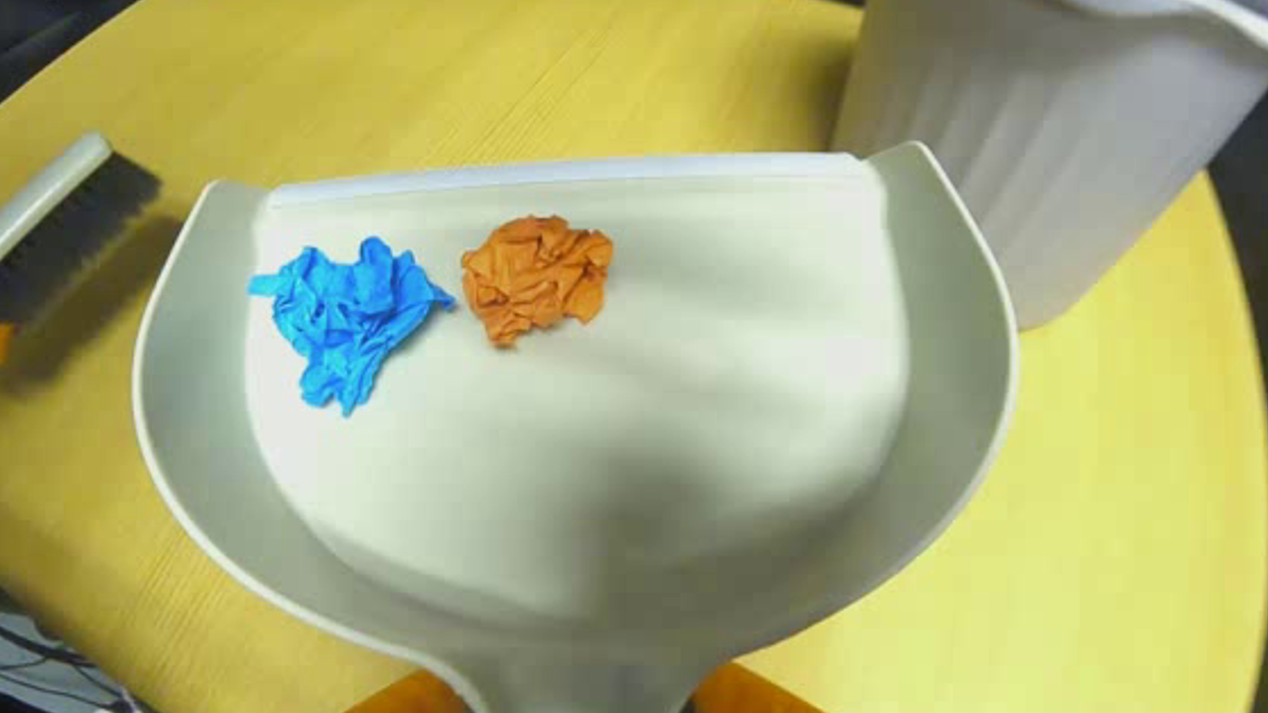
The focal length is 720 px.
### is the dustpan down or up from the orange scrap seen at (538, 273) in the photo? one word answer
Down

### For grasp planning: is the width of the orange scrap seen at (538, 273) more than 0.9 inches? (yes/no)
Yes

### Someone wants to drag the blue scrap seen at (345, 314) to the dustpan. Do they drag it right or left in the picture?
Right

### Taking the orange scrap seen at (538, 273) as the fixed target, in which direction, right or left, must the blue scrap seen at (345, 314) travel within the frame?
Right

